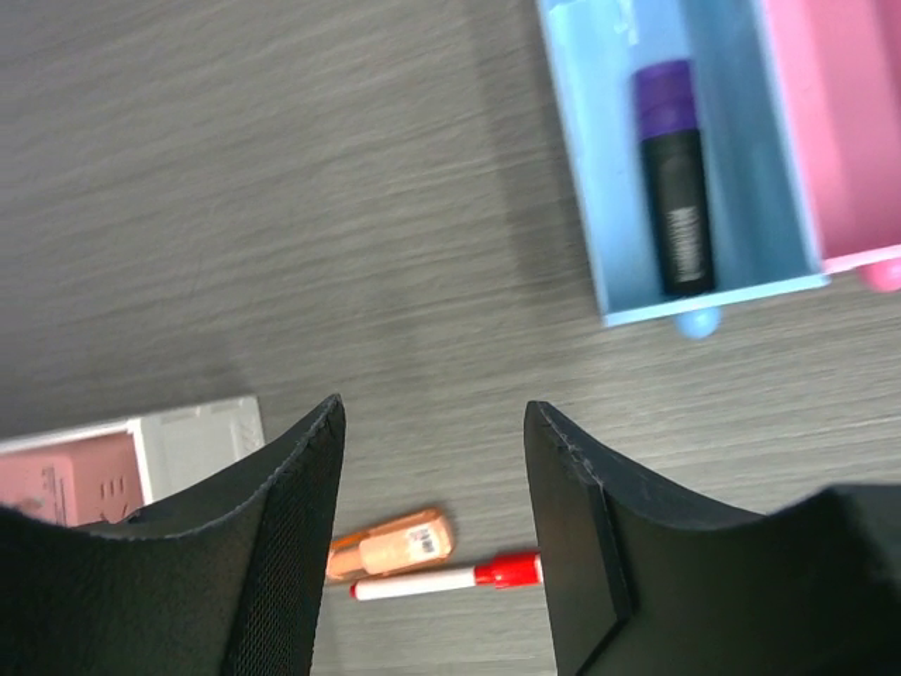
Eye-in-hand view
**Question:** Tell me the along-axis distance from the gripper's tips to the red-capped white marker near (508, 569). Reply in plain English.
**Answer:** 0.7 centimeters more.

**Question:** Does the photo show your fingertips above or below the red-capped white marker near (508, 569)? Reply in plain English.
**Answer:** In the photo, the fingertips are above the red-capped white marker near (508, 569).

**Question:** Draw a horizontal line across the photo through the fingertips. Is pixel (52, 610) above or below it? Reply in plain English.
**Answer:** Pixel (52, 610) appears below the fingertips in the photo.

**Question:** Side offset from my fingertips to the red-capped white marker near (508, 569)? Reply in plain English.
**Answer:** It comes to 3.2 centimeters right.

